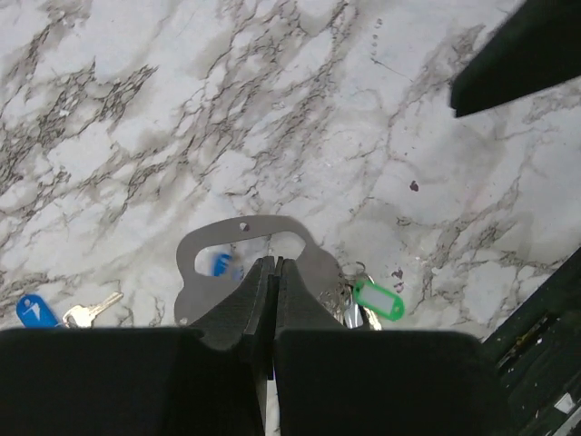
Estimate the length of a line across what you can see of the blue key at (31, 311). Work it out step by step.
Physical size ≈ 3.0 cm
Opposite edges: (15, 311), (52, 311)
Size in pixels = 52 − 15 = 37 px
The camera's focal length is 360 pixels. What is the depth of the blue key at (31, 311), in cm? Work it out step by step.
Distance = focal length × physical size ÷ size in pixels = 360 × 3.0 ÷ 37 = 29.2 cm
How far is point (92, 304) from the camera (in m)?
0.301
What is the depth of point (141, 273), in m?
0.304
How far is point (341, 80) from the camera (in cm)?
32.4
